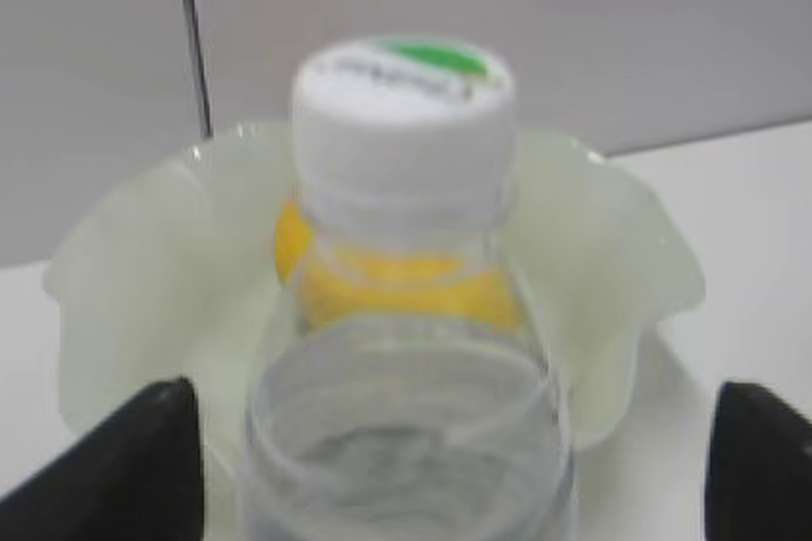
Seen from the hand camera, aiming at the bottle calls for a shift down.
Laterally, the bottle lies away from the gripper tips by 0.006 m left.
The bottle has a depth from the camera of 0.142 m.
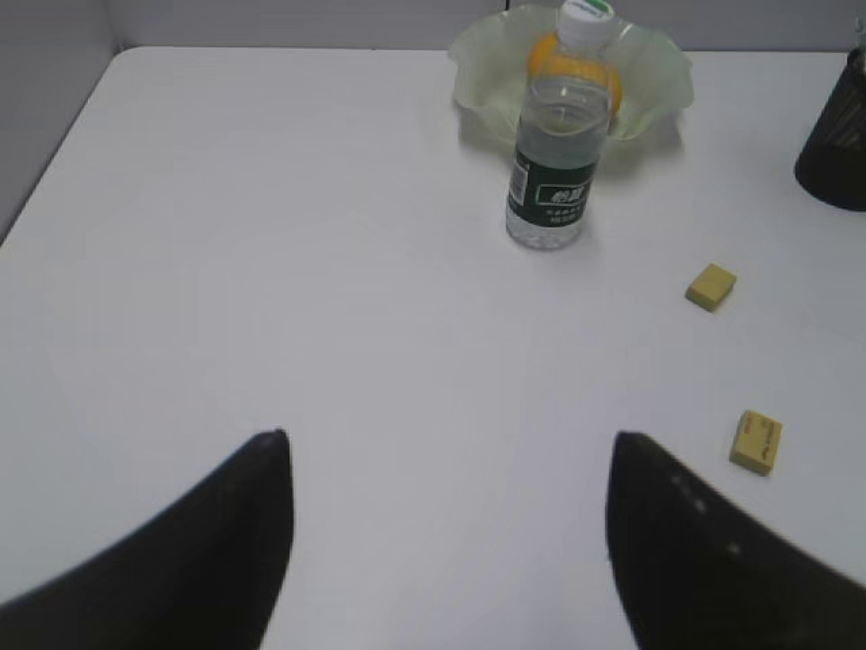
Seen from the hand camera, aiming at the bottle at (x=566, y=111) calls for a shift up.
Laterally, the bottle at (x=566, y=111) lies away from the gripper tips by 0.080 m right.
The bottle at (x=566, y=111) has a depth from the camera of 0.423 m.
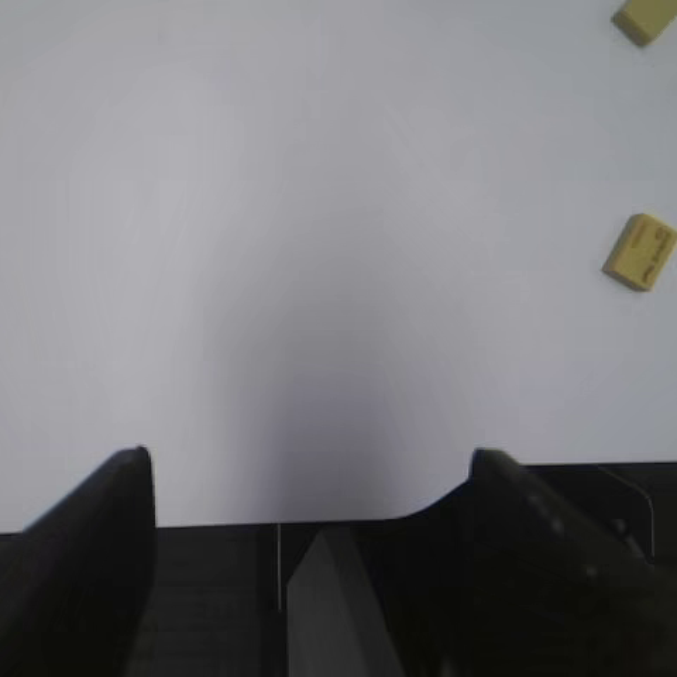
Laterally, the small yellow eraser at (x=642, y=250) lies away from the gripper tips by 0.160 m right.
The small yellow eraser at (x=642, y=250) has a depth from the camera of 0.327 m.
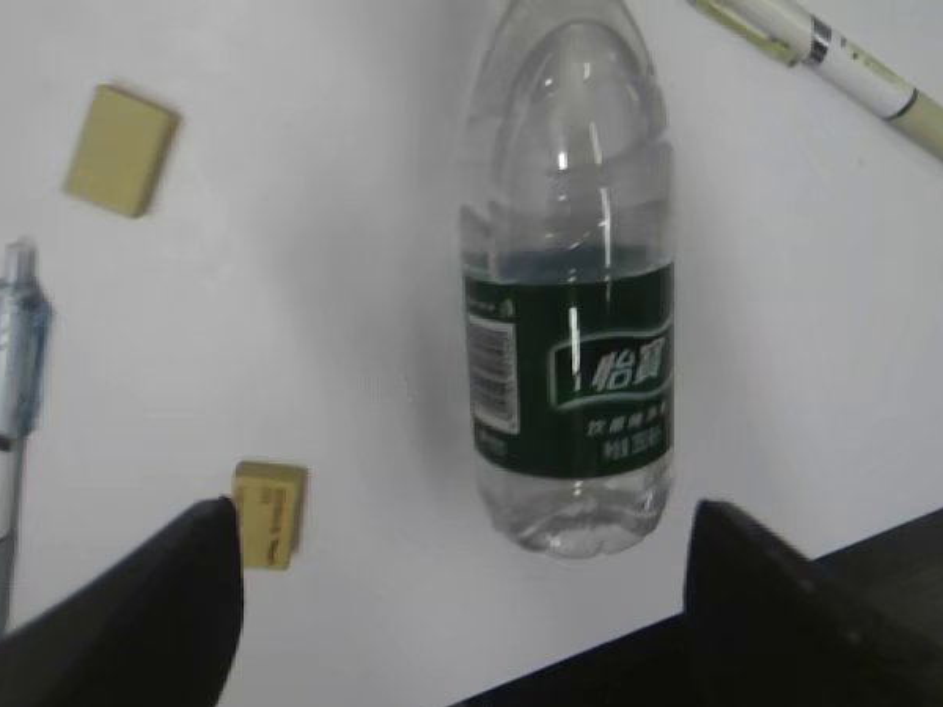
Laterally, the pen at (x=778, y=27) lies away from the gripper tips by 0.096 m right.
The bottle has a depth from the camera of 0.196 m.
